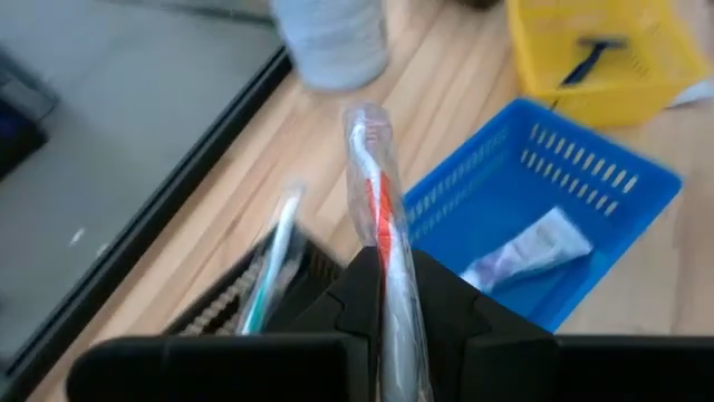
Report the point-to-point distance between the white tube at [524, 251] and the yellow bin at [591, 56]. A rough figure will do. Reply in plain English.
The white tube at [524, 251] and the yellow bin at [591, 56] are 0.22 meters apart.
Which is the far one, the yellow bin at [591, 56] or the white tube at [524, 251]? Reply in plain English.
Looking at the yellow bin at [591, 56] and the white tube at [524, 251], the one further back is the yellow bin.
closer to camera: the spot at pixel [152, 258] or the black bin at [229, 295]? Reply in plain English.
Of the spot at pixel [152, 258] and the black bin at [229, 295], nearest the camera position is the black bin at [229, 295].
